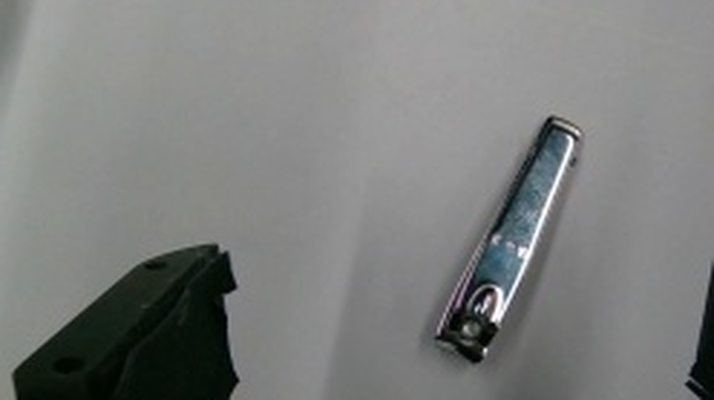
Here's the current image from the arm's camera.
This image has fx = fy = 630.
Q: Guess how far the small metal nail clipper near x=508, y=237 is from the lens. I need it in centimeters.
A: 13.4
